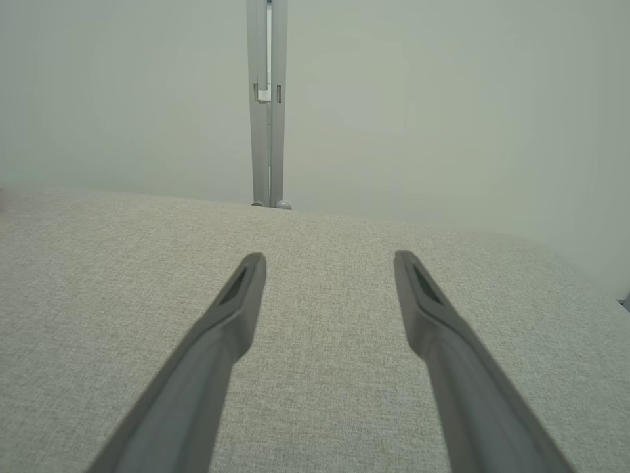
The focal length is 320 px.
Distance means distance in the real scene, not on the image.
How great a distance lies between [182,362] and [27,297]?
29.3 centimetres

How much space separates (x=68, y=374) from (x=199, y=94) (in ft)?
2.04

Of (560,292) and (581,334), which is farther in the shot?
(560,292)

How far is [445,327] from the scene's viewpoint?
0.08m

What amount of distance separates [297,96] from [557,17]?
1.657ft

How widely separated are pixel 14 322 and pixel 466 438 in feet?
1.05

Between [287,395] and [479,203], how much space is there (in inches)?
27.17

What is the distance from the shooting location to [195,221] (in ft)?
1.33

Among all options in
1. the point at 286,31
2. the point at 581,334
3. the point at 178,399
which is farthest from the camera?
the point at 286,31

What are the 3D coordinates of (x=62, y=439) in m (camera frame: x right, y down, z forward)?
(-0.146, 0.117, 0.180)

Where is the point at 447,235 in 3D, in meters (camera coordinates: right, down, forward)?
(0.180, -0.001, 0.438)

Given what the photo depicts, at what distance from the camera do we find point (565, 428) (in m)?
0.21

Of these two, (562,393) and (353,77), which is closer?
(562,393)

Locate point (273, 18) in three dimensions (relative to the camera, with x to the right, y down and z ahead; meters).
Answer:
(-0.081, -0.422, 0.615)

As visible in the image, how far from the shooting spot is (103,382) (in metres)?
0.21

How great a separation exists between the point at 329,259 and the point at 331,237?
0.174 feet

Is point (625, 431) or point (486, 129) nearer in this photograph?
point (625, 431)

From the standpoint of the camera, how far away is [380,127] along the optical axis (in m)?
0.69

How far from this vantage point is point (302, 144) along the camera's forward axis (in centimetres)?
72.6

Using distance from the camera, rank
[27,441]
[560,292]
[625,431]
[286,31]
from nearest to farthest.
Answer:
[27,441] → [625,431] → [560,292] → [286,31]

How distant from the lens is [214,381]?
6.8 centimetres

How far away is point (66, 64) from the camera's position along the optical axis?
2.221 feet

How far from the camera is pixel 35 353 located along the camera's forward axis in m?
0.22
